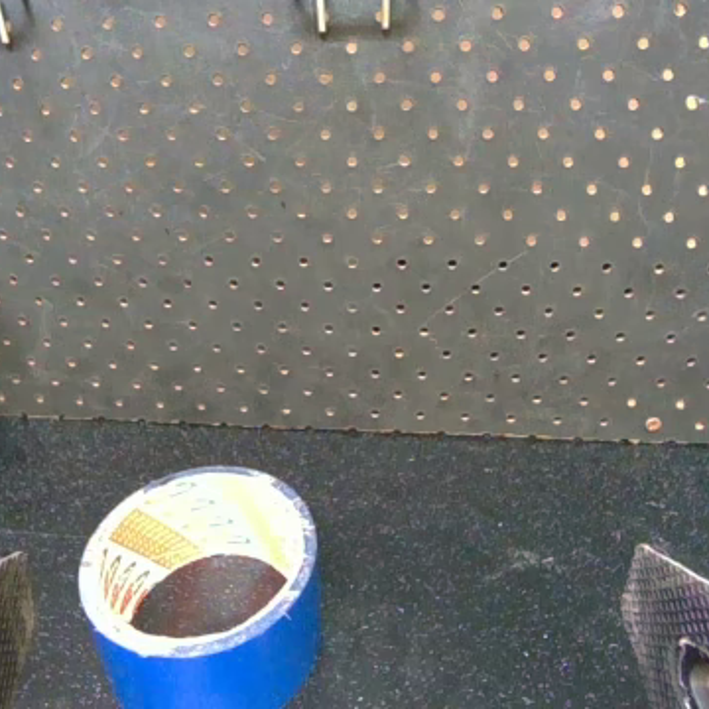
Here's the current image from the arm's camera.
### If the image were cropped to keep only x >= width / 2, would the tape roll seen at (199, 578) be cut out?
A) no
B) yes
B)

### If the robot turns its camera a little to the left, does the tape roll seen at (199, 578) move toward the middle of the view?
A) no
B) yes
B)

